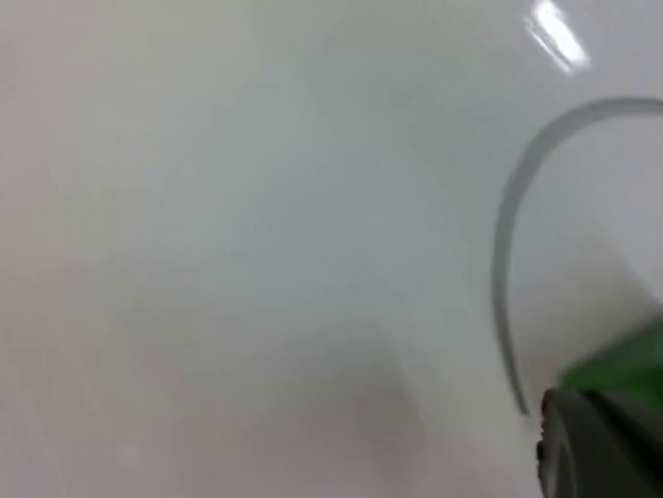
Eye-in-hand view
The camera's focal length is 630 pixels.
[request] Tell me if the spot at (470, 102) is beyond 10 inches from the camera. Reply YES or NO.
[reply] NO
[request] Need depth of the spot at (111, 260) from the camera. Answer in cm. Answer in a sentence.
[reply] Seen from the camera, the spot at (111, 260) lies at a depth of 16.3 centimetres.
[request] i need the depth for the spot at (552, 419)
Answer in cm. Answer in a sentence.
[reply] The camera is separated from the spot at (552, 419) by 11.3 centimetres.
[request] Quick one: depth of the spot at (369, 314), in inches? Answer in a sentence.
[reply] The range from the camera to the spot at (369, 314) is 7.0 inches.
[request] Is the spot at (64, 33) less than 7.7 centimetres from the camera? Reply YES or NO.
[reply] NO
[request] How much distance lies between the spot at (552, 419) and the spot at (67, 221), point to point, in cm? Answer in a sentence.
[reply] A string stretched from the spot at (552, 419) to the spot at (67, 221) would measure 12.3 centimetres.
